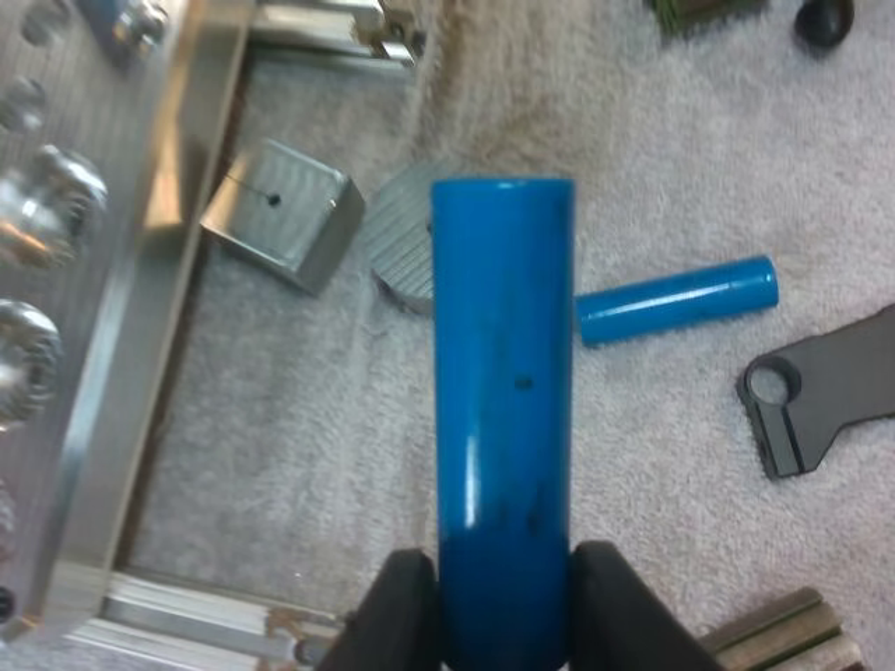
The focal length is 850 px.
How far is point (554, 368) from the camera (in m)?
0.088
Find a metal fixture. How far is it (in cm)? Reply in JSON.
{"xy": [284, 208], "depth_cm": 29.5}
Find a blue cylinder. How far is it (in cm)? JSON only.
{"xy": [734, 287], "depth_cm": 27.9}
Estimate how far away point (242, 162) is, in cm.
30.1
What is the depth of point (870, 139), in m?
0.297
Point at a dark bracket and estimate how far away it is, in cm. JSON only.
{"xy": [836, 373], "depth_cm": 27.0}
